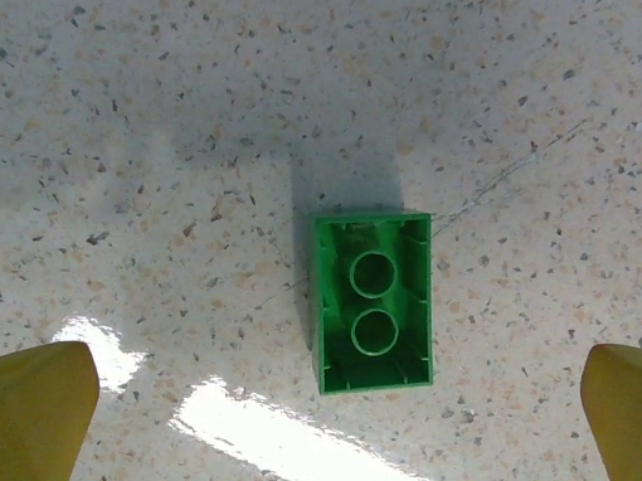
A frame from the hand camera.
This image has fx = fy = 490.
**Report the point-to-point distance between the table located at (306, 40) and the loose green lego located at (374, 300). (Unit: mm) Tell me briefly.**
Approximately 79 mm.

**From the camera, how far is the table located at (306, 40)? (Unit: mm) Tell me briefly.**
Depth: 149 mm.

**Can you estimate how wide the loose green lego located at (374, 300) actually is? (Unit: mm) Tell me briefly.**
It's about 32 mm across.

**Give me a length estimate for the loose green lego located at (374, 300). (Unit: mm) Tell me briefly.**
Estimated 49 mm.

